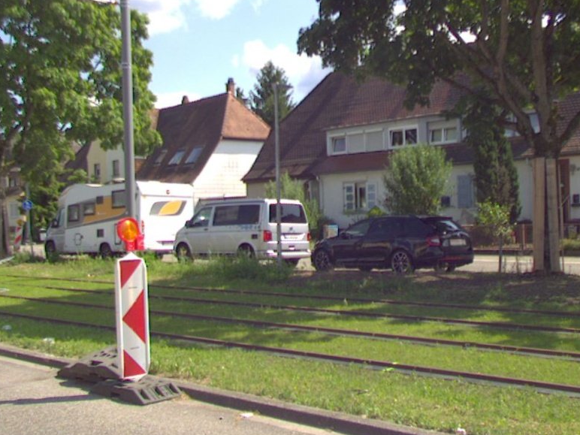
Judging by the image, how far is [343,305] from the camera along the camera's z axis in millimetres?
13577

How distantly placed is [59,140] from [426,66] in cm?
1887

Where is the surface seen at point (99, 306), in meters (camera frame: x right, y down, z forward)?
(-3.78, 1.73, 15.07)

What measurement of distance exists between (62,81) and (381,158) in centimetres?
1505

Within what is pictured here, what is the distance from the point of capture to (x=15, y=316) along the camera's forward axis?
1361cm

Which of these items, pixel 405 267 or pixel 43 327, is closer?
pixel 43 327

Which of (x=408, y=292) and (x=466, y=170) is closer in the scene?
(x=408, y=292)

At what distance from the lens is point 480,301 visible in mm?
13125

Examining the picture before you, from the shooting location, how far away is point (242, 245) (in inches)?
845

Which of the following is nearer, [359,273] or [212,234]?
[359,273]

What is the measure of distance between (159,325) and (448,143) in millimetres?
24057

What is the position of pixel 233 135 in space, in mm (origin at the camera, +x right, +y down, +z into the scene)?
(-3598, -5111, 48245)

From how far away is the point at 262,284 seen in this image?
17.3 m

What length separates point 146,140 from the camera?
31.7m

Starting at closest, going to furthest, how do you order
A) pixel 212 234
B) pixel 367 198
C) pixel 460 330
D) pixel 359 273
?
pixel 460 330, pixel 359 273, pixel 212 234, pixel 367 198

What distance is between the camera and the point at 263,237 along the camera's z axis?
20951 millimetres

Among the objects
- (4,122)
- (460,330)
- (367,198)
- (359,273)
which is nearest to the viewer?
(460,330)

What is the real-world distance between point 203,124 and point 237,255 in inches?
1280

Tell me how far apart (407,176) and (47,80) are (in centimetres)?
1398

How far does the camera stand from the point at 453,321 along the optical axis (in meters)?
11.0

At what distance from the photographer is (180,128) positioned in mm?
53227

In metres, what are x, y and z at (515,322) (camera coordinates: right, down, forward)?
(3.26, 1.48, 10.70)

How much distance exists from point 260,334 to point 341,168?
88.6 ft
